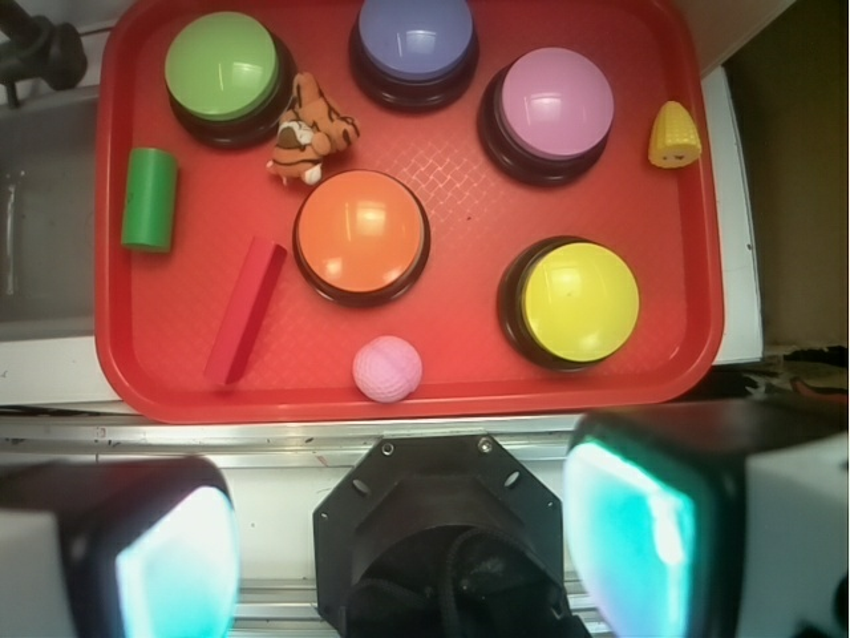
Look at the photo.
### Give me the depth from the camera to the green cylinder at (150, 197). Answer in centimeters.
Approximately 26.9 cm.

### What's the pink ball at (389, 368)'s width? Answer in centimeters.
I'd put it at 4.0 cm.

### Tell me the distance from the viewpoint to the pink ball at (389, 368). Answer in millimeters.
Roughly 262 mm.

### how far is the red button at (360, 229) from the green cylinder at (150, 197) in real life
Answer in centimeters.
I get 13.8 cm.

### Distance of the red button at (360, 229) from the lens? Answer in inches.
It's about 10.0 in away.

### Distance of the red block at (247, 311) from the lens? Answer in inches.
Roughly 10.5 in.

